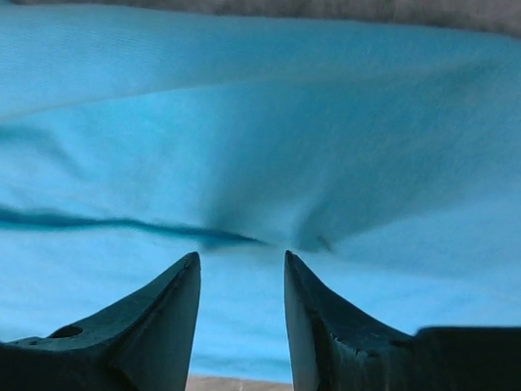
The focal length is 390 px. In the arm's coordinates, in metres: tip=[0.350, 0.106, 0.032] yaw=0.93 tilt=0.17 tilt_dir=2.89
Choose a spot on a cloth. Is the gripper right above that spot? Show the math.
Cloth: pixel (112, 142)
Going straight down, the gripper lands at: (243, 239)
Offset right in the picture ≈ -0.044 m
Offset up in the picture ≈ 0.044 m
Picture right, in the arm's axes = (cos(yaw), sin(yaw)) = (cos(0.93), sin(0.93)) = (0.598, 0.802)
Picture up, in the arm's axes = (-sin(yaw), cos(yaw)) = (-0.802, 0.598)
Move = offset right × picture right + offset up × picture up = -0.044 × (0.598, 0.802) + 0.044 × (-0.802, 0.598) = (-0.062, -0.009) m
Target = tip + move = (0.350, 0.106) + (-0.062, -0.009) = (0.288, 0.097) m
Distance to move = √((-0.062)² + (-0.009)²) = 0.063 m
Lined up (within 0.02 m)? 0.063 ≥ 0.02, so no
